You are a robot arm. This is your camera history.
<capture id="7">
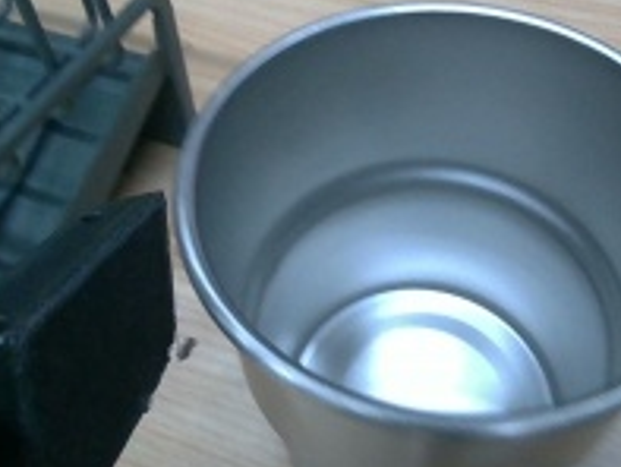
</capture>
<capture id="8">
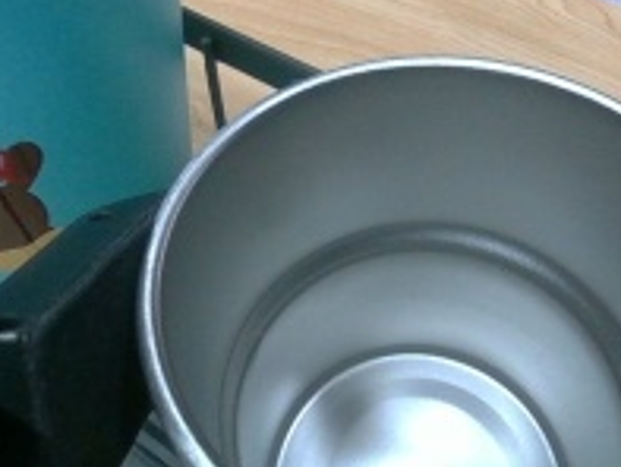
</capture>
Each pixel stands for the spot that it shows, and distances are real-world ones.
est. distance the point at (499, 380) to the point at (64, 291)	3.3 inches
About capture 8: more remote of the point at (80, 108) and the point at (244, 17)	The point at (244, 17)
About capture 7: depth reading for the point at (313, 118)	5.0 inches
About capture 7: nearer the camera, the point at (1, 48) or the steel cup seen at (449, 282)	The steel cup seen at (449, 282)
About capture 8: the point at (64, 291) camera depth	2.7 inches
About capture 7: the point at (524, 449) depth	3.0 inches
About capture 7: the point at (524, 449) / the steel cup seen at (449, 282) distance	3.1 inches
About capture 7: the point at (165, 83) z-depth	7.5 inches
